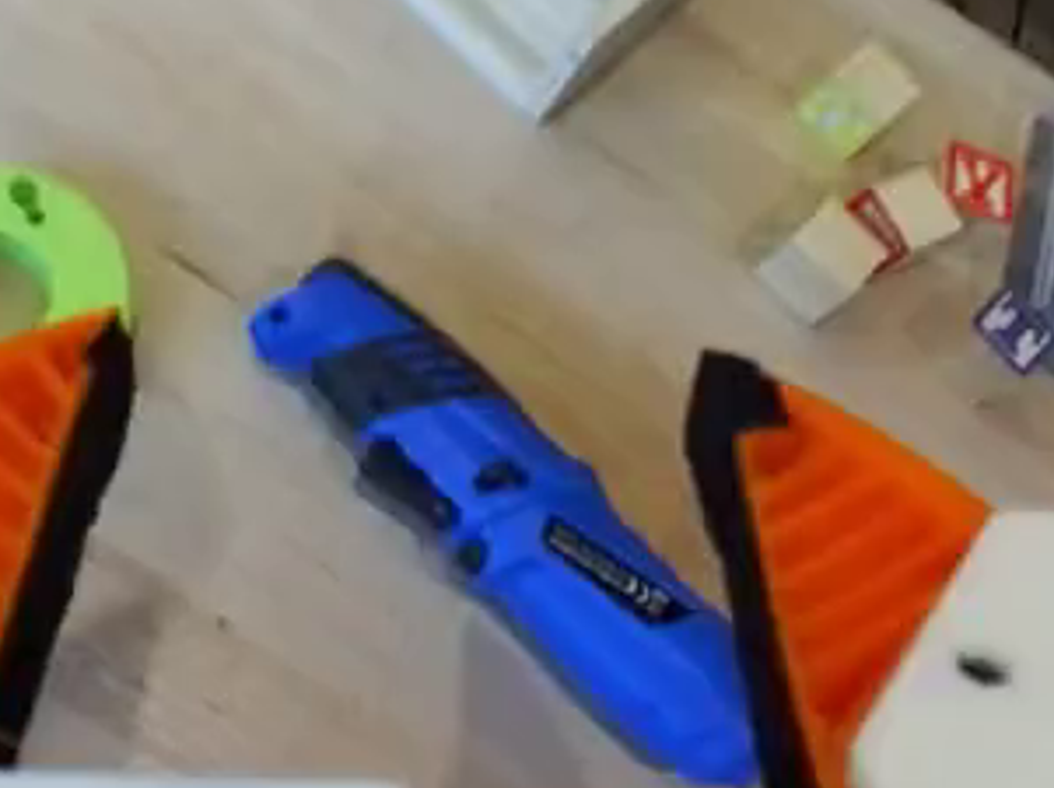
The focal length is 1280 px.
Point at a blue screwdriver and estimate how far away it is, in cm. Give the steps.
Position in the image: (516, 565)
Endpoints: (463, 590), (587, 466)
Apparent size = √((587 − 463)² + (590 − 466)²) = 175 px
Real size ≈ 5.4 cm
Depth = focal length × real size ÷ apparent size = 1280 × 5.4 ÷ 175 = 39.5 cm
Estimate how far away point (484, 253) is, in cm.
46.2
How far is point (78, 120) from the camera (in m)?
0.438
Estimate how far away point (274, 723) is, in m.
0.379
